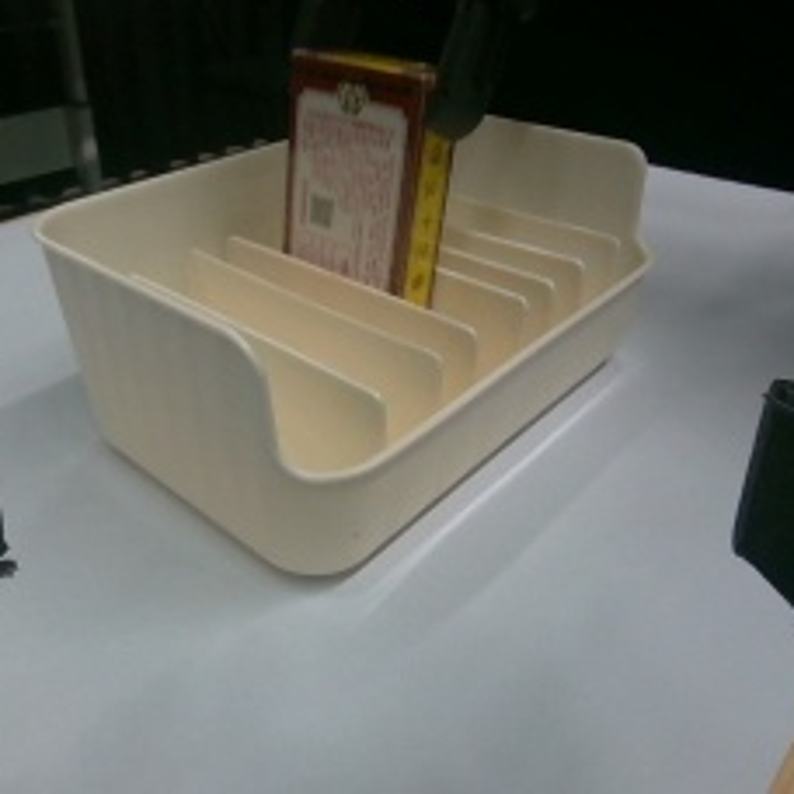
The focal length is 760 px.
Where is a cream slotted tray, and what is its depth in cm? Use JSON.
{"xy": [308, 402], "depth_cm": 23.8}
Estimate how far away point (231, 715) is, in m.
0.203
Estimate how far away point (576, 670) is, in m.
0.213
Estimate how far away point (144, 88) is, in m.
2.117
